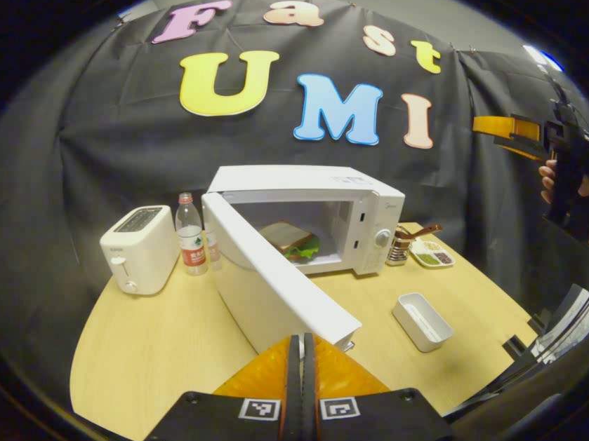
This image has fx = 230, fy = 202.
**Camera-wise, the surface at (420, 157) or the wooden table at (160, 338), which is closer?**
It looks like the wooden table at (160, 338) is nearer.

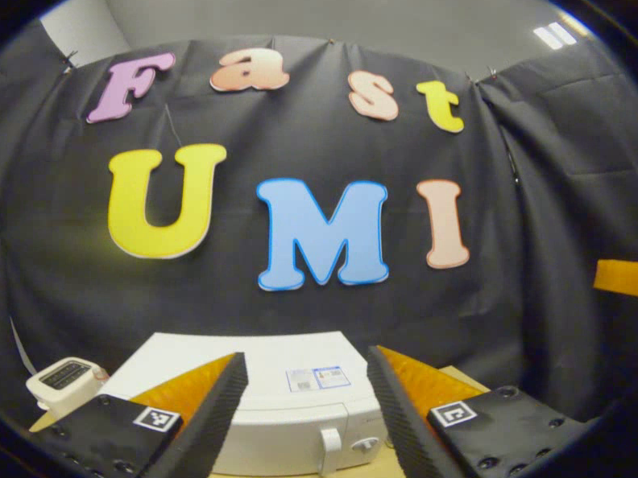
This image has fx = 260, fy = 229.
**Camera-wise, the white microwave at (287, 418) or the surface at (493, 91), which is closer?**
It looks like the white microwave at (287, 418) is nearer.

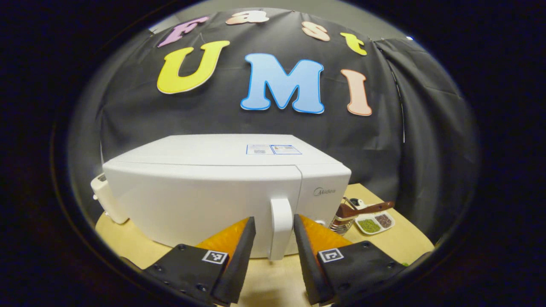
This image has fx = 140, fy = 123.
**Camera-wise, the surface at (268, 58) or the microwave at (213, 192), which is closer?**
It looks like the microwave at (213, 192) is nearer.

